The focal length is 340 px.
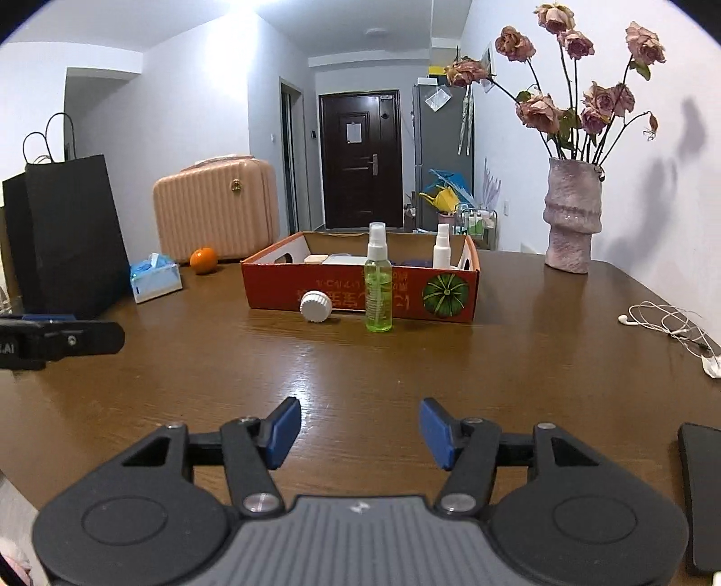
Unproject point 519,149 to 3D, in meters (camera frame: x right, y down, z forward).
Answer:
(0.854, -0.938, 1.493)

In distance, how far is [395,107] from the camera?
161.94 inches

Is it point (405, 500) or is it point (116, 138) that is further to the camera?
point (116, 138)

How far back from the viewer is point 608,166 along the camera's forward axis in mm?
662

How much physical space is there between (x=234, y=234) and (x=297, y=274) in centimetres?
36.8

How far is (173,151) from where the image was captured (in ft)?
8.634

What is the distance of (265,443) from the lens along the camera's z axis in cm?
9.5

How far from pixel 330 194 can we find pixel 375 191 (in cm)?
68.1

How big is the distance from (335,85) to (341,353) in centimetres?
512.7

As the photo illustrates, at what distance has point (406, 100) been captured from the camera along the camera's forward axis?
4.025 meters

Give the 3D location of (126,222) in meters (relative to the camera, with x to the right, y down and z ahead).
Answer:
(-2.675, -1.148, 3.021)

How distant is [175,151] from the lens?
2.633 metres

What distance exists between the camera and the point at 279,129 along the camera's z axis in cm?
318.1

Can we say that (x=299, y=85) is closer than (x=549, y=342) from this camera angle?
No

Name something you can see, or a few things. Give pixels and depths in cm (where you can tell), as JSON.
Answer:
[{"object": "red cardboard box", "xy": [275, 289], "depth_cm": 46.6}, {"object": "white round jar", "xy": [317, 307], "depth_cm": 42.4}, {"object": "white spray bottle", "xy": [442, 248], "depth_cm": 53.1}, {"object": "black bag", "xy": [68, 235]}, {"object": "green spray bottle", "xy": [379, 289], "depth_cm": 38.6}]

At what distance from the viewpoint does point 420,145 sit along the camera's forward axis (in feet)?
9.250

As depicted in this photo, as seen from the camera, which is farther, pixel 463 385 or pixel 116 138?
pixel 116 138

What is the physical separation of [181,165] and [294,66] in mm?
2007
